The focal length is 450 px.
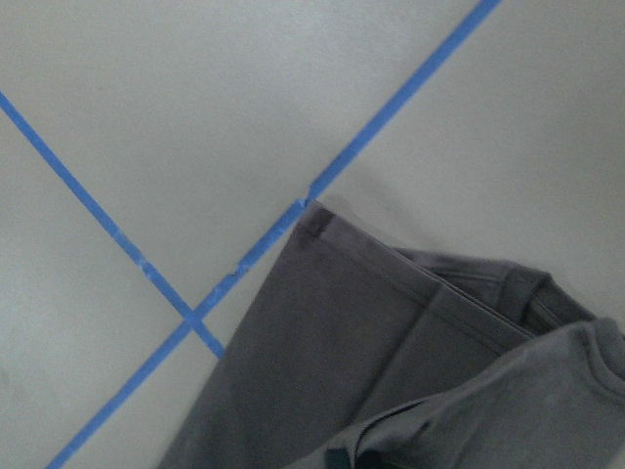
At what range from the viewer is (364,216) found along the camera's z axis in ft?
0.986

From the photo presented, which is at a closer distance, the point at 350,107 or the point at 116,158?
the point at 350,107

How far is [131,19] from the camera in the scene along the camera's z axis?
345 mm

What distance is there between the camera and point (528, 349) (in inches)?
10.64

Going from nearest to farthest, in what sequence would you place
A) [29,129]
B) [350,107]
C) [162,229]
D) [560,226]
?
1. [560,226]
2. [350,107]
3. [162,229]
4. [29,129]

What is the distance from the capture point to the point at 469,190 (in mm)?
282

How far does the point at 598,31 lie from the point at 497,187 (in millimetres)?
107

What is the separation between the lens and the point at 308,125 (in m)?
0.311

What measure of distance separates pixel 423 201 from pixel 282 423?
0.182 meters

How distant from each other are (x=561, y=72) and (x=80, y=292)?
1.232 feet

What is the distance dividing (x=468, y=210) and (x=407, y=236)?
41mm

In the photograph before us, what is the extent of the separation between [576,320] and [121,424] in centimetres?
33.2

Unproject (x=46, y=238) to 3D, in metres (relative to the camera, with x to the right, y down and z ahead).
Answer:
(-0.218, 0.005, 0.368)

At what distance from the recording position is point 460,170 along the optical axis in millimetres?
284

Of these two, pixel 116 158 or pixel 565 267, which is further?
pixel 116 158

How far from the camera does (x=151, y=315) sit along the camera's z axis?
1.130 ft

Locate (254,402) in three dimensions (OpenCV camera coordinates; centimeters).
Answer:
(-4.2, 12.1, 32.3)

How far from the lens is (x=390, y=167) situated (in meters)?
0.296

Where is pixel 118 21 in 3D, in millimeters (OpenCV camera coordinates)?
(-151, -163, 348)

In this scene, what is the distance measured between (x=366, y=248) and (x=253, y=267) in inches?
3.24

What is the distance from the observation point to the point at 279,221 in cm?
31.7

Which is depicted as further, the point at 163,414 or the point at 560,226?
the point at 163,414

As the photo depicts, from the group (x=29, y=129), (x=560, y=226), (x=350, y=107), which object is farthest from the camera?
(x=29, y=129)
